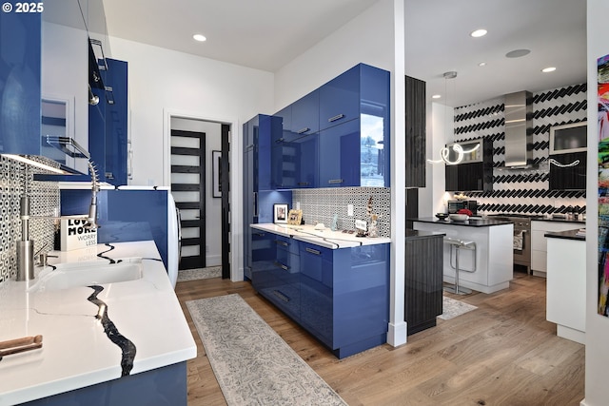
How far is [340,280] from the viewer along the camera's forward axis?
232 cm

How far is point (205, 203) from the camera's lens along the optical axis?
17.5ft

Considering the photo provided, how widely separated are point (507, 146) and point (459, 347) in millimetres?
4259

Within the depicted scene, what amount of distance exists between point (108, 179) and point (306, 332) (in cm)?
206

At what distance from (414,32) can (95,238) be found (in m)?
3.75

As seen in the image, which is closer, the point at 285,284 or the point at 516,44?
the point at 285,284

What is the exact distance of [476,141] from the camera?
575 cm

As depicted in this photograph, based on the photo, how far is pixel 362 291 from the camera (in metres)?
2.44

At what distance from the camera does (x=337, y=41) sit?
10.9 ft

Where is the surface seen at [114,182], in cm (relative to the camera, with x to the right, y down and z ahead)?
(-152, -17, 245)

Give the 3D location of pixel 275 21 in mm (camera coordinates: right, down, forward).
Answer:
(-307, -1922, 3225)

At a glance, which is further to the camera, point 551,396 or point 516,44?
point 516,44

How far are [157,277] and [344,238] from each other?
1545mm

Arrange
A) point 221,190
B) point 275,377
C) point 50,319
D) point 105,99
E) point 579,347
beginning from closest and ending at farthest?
point 50,319, point 105,99, point 275,377, point 579,347, point 221,190

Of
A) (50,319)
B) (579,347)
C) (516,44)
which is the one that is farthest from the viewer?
(516,44)

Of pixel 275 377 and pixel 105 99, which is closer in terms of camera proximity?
pixel 105 99

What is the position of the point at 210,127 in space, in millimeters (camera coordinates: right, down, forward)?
(-1643, -1317, 5344)

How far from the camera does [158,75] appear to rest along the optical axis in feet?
12.9

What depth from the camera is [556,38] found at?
11.6ft

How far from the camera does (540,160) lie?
5.21 m

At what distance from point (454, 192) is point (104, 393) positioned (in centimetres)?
671

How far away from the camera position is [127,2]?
9.64ft

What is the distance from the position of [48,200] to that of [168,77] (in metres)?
2.63
